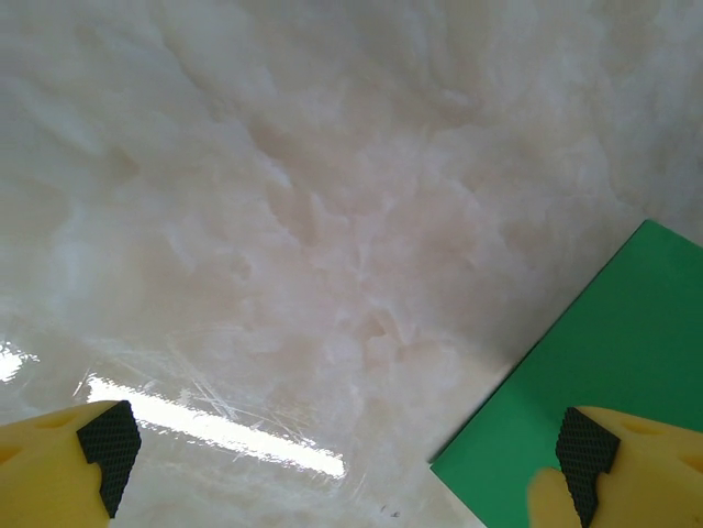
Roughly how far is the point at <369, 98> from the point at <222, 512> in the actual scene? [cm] 18.9
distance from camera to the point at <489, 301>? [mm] 221
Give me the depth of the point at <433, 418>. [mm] 225
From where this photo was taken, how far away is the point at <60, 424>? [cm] 8.0
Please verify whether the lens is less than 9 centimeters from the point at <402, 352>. no
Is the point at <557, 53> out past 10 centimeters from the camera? yes
